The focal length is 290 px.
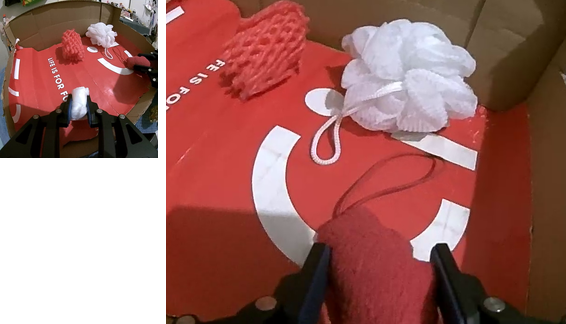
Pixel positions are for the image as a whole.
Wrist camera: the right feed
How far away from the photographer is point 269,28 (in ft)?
0.58

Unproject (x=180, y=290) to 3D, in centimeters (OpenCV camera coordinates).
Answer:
(-9.2, 6.0, 10.5)

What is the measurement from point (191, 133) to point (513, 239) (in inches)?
8.40

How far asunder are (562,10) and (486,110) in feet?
0.38

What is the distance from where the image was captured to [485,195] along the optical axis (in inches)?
6.81

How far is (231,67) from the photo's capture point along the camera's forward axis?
172 millimetres

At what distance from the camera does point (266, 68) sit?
18.6 cm

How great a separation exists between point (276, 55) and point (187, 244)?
13.7cm

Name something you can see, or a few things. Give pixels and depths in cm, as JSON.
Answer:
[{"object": "box", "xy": [560, 182], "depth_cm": 12.0}]

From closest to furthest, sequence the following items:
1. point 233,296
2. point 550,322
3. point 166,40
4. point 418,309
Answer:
point 550,322, point 418,309, point 233,296, point 166,40

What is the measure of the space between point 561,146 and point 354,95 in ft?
0.42

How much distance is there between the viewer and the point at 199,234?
0.13m

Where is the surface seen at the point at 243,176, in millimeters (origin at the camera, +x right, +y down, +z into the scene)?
(-72, 8, 155)

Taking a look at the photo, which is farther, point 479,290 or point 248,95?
point 248,95

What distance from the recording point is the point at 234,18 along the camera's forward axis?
26.0cm

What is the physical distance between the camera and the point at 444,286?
0.280 feet

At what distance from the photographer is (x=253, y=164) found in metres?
0.16

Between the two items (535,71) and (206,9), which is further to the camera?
(206,9)
